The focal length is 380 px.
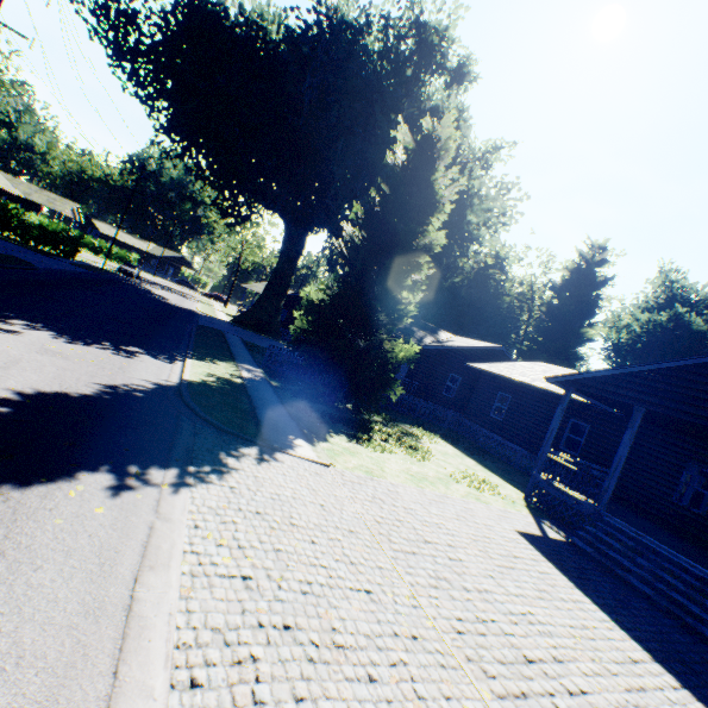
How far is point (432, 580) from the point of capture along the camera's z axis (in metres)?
6.07

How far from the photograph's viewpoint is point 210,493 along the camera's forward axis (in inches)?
234

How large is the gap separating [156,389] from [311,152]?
28.9 meters

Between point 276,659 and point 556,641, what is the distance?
458cm

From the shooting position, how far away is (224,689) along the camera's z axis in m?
3.12

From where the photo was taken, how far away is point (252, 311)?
141 feet

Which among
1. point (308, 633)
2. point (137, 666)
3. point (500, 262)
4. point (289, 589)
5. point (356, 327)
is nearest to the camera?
point (137, 666)

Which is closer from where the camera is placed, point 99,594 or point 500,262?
point 99,594

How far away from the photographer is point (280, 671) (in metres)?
3.43

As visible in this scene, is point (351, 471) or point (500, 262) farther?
point (500, 262)

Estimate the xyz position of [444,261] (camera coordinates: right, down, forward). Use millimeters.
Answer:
(11414, -11682, 47411)

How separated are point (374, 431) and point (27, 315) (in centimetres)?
1204

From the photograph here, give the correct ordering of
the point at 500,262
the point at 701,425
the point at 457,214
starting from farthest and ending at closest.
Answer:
the point at 500,262 > the point at 457,214 > the point at 701,425

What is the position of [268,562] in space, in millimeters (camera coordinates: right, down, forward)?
(-1062, 2593, 4824)

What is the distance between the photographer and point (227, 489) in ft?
20.5

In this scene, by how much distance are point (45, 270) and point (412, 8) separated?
39998 mm

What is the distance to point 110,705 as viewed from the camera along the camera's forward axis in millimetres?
2754

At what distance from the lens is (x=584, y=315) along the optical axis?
43.7 m

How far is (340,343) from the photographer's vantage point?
15477 millimetres

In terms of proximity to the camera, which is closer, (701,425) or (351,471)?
(351,471)

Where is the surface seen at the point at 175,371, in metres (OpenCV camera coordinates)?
(-5.71, 0.57, 12.34)

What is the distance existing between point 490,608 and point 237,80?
35.9 metres

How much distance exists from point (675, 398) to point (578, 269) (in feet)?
125
